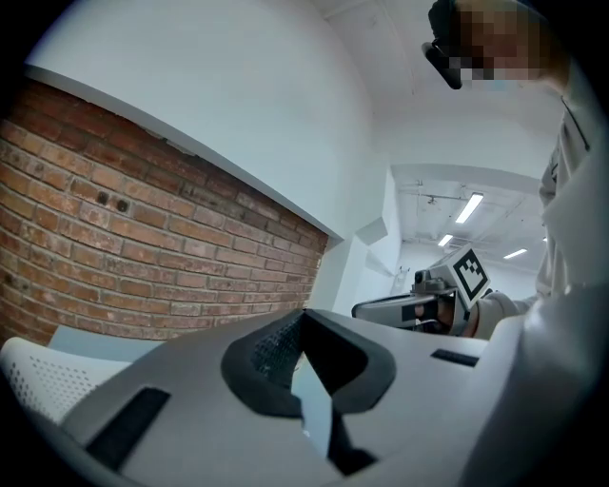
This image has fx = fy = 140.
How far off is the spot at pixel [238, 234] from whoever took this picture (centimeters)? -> 55.6 cm
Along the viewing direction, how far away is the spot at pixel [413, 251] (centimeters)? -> 540.4 cm
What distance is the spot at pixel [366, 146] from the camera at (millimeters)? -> 1117 mm
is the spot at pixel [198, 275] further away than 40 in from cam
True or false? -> false
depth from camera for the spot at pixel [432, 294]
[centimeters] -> 14.7 cm
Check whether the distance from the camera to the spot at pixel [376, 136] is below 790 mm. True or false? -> false
